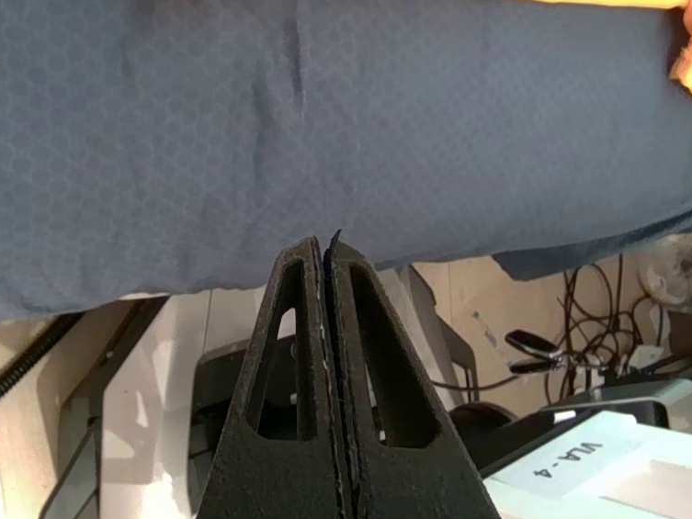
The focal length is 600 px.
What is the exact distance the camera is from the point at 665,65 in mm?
423

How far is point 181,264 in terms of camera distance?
288 mm

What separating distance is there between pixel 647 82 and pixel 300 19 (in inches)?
10.68

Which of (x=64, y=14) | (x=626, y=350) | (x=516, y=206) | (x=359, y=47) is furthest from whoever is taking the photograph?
(x=626, y=350)

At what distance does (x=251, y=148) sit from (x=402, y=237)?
0.131 m

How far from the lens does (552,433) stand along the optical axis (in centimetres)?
44.6

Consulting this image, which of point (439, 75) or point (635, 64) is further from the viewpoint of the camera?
point (635, 64)

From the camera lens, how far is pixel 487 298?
1143 mm

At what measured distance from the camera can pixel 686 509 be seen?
382 mm

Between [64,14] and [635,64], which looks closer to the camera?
[64,14]

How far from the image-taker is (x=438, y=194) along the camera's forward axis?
0.337 meters

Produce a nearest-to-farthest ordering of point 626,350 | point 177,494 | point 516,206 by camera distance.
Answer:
point 516,206 < point 177,494 < point 626,350

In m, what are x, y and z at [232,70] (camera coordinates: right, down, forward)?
(-0.045, -0.074, 0.231)

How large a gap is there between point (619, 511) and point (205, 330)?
377 millimetres

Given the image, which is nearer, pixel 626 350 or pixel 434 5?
pixel 434 5

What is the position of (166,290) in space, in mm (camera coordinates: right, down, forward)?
(-101, 17, 323)

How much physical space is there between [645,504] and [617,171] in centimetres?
21.7

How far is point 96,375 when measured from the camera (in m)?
0.550

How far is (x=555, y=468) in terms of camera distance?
1.306 feet

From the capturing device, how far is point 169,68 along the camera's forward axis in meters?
0.216

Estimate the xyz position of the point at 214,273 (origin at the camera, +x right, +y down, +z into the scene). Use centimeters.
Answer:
(-7.2, 0.7, 31.9)

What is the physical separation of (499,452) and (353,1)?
0.324 m

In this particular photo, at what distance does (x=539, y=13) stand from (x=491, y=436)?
0.301m
